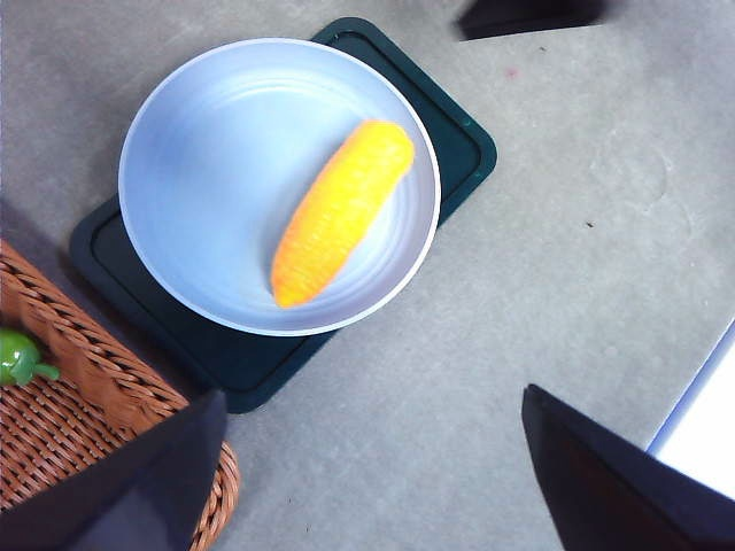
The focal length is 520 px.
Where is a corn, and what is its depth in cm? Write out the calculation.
Pixel: (342, 210)
Edge pixels: (277, 304), (395, 124)
Apparent size = sqrt((395 - 277)^2 + (304 - 124)^2) = 215 px
Physical size ≈ 13.8 cm
Distance from the camera = focal length * physical size / apparent size = 520 * 13.8 / 215 = 33.4 cm
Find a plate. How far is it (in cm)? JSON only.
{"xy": [217, 149], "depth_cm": 36.1}
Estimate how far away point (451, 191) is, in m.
0.380
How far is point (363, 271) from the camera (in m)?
0.339
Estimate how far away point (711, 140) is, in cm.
43.0
